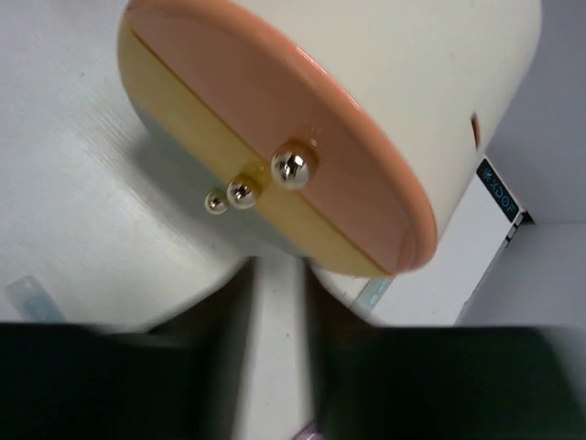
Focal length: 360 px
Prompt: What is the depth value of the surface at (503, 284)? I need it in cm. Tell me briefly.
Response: The surface at (503, 284) sits 55.4 cm from the camera.

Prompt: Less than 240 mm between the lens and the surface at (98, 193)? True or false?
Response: False

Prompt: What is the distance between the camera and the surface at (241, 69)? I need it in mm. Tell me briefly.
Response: The surface at (241, 69) appears at a camera distance of 157 mm.

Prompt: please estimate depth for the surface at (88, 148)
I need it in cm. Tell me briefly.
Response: The camera sees the surface at (88, 148) at a depth of 32.5 cm.

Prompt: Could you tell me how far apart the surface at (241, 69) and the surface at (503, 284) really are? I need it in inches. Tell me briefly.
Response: Straight-line distance, the surface at (241, 69) to the surface at (503, 284): 21.7 in.

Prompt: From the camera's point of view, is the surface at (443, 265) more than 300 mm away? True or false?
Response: True

